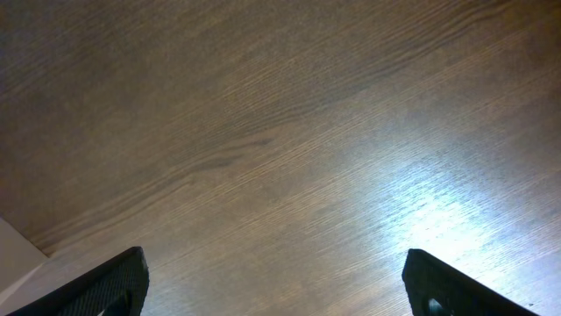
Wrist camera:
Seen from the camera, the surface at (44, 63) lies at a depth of 30 centimetres.
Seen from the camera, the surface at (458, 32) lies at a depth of 30 centimetres.
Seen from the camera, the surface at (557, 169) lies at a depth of 33 centimetres.
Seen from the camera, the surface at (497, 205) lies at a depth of 33 centimetres.
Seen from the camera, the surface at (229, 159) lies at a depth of 32 centimetres.
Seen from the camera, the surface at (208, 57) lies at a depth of 30 centimetres.
